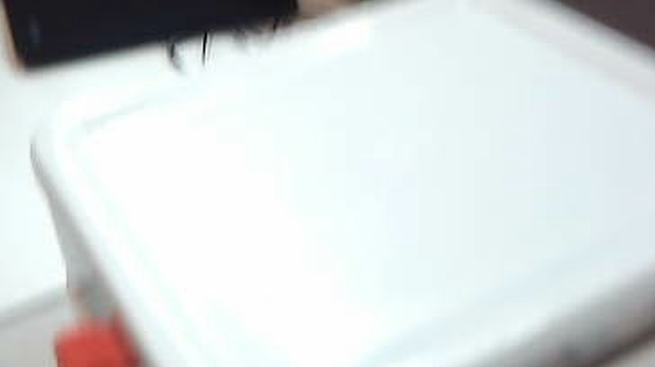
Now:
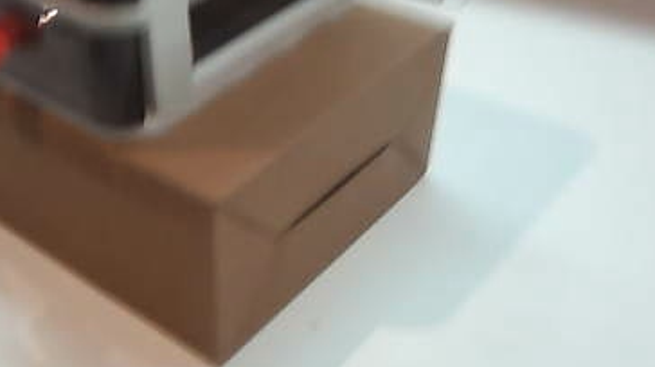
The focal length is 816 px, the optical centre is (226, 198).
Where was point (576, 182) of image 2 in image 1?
out of view
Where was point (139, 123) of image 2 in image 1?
out of view
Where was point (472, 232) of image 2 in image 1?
out of view
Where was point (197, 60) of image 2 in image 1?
out of view
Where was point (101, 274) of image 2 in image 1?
out of view
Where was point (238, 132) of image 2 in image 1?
out of view
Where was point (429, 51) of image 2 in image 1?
out of view
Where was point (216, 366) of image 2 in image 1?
out of view
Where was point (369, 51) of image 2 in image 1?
out of view
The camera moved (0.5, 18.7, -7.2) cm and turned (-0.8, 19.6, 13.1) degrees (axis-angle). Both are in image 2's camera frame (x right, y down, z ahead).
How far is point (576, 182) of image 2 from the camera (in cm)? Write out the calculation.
Same point in image 1: out of view, so can't triangulate
Depth ≈ 43.5 cm
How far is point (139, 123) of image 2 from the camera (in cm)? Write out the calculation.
Same point in image 1: out of view, so can't triangulate
Depth ≈ 30.9 cm
